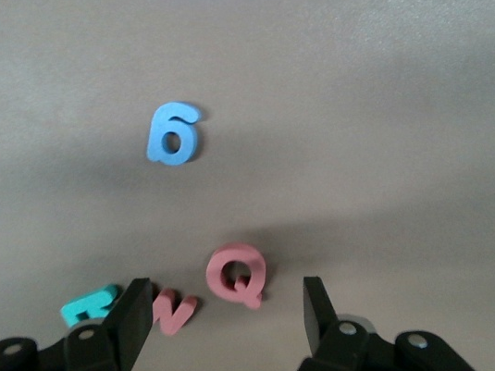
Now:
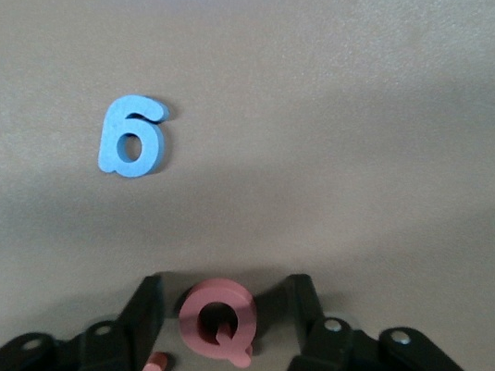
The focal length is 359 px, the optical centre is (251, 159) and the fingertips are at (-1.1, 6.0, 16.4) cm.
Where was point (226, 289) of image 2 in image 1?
[243, 251]
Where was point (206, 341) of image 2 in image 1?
[227, 289]
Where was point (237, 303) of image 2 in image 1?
[251, 262]
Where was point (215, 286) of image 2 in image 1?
[234, 248]
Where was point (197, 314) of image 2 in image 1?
[220, 269]
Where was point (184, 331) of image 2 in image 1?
[210, 281]
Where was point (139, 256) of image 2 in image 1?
[176, 224]
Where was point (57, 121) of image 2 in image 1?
[113, 119]
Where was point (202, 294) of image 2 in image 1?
[224, 254]
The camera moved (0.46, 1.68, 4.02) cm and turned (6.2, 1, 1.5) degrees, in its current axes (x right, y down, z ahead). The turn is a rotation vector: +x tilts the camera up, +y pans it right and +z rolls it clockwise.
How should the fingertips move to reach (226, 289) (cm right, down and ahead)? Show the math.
Same point in image 1: (243, 251)
Lens distortion: small, but the parallax is too slight for a reliable depth
Depth: about 14.6 cm
Right of the camera = (x - centre x) * depth / focal length = (226 - 251) * 14.6 / 359 = -1.0 cm
Down from the camera = (y - centre y) * depth / focal length = (289 - 159) * 14.6 / 359 = 5.3 cm
From the fingertips = (right, down, depth) - fingertips = (-1.0, 5.3, 14.6) - (-1.1, 6.0, 16.4) = (0.1, -0.7, -1.8) cm
Between the fingers? yes
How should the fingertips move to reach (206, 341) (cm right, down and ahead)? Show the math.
Same point in image 1: (227, 289)
Lens distortion: small
Corrected for the turn = (227, 289) rotated by (-6.2, -1, -1.5) degrees = (224, 336)
Shift in x = 224 - 206 = 18 px
Pixels from centre = 224 - 251 = -27 px
Depth = (focal length * move right - pixels from centre * move ahead) / shift = (359 * 0.46 - (-27) * 4.02) / 18 = (165.14 - (-108.54)) / 18 = 273.68 / 18 = 15.2 cm
Right of the camera = (x - centre x) * depth / focal length = (206 - 251) * 15.2 / 359 = -1.9 cm
Down from the camera = (y - centre y) * depth / focal length = (341 - 159) * 15.2 / 359 = 7.7 cm
From the fingertips = (right, down, depth) - fingertips = (-1.9, 7.7, 15.2) - (-1.1, 6.0, 16.4) = (-0.8, 1.7, -1.2) cm
Between the fingers? maybe
